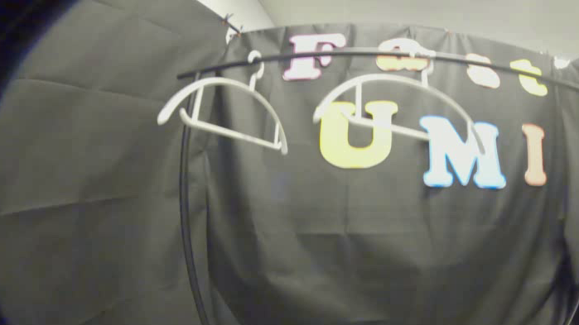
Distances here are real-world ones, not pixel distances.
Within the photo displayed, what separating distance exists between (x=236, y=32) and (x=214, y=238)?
1244mm

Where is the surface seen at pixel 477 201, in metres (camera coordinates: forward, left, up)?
(0.760, -0.663, -0.138)

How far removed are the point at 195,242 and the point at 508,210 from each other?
1257 millimetres

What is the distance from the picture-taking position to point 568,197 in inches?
23.22

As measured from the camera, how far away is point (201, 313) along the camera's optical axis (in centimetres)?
49.6

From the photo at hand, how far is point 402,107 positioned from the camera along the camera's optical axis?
100.9 cm

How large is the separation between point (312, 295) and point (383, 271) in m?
0.272

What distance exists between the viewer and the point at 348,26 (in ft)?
3.984

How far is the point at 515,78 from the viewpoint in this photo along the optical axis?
834 mm

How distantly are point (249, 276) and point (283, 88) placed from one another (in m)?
0.904

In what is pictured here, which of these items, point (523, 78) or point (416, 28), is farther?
point (416, 28)

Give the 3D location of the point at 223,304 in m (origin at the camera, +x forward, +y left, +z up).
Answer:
(0.959, 0.326, -0.652)

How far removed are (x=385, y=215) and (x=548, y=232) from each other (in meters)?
0.734

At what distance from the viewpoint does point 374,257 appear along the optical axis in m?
0.800

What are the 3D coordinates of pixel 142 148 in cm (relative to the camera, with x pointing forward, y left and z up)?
(91.0, 57.0, 8.7)

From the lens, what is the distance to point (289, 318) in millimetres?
831

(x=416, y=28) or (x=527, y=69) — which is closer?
(x=527, y=69)

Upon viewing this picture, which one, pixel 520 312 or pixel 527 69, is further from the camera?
pixel 527 69

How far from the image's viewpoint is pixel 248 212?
998 millimetres

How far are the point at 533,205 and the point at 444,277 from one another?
0.516 meters

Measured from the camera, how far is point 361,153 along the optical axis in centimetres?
96.5
